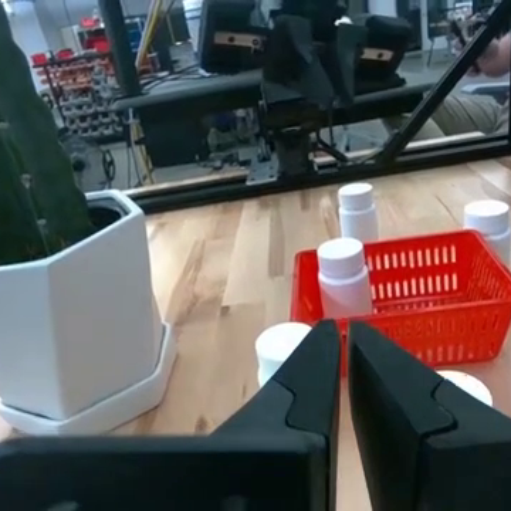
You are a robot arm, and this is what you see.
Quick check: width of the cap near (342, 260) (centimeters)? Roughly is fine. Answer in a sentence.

From the image, the width of the cap near (342, 260) is estimated at 3 centimetres.

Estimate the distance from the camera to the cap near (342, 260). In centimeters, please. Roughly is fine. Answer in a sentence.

Along the camera's viewing axis, the cap near (342, 260) is 34 centimetres out.

